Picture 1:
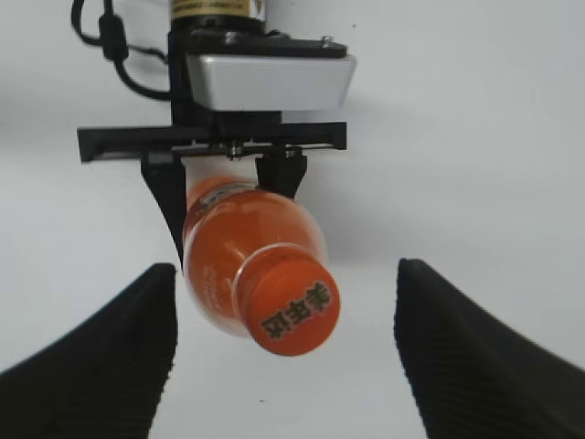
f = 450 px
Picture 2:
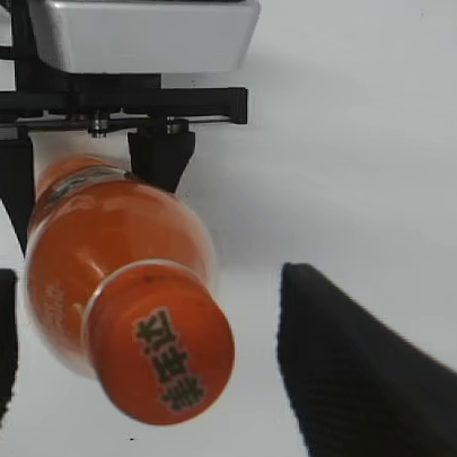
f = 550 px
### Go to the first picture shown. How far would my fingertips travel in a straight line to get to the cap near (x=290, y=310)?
~0.3 in

